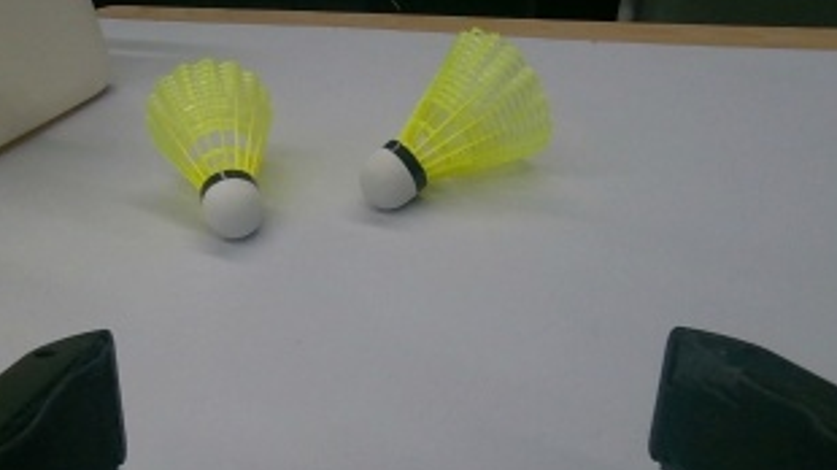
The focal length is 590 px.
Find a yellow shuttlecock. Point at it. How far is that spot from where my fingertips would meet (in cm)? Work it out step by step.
Where the fingertips would meet: pixel (382, 347), depth ≈ 11.2 cm
Yellow shuttlecock: pixel (209, 103), depth ≈ 26.8 cm
Forward = object depth − fingertip depth = 26.8 − 11.2 = 15.6 cm
Right of the fingertips ≈ -6.7 cm
Down from the fingertips ≈ -10.2 cm
Total distance = √(forward² + right² + down²) = √(15.6² + (-6.7)² + (-10.2)²) = 19.8 cm
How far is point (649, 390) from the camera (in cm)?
17.8
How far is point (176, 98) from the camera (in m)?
0.270
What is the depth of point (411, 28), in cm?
47.4
